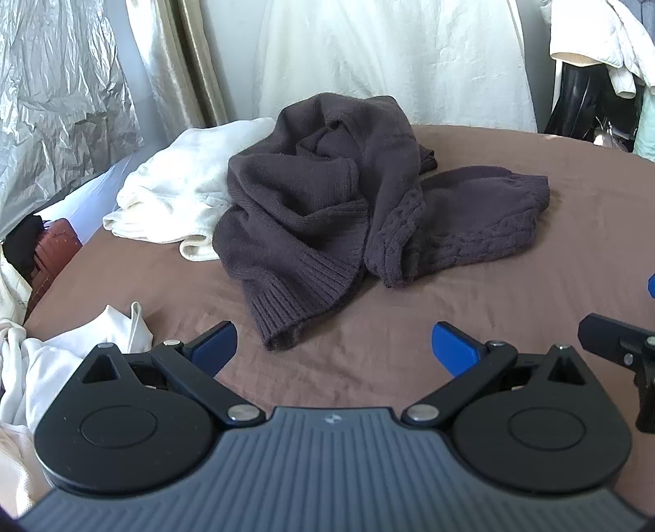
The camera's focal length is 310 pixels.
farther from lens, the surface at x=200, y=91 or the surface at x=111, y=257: The surface at x=200, y=91
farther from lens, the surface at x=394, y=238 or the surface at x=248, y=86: The surface at x=248, y=86
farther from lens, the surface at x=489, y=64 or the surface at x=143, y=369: The surface at x=489, y=64
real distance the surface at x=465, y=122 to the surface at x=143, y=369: 95 centimeters
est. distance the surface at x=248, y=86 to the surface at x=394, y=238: 113 centimeters
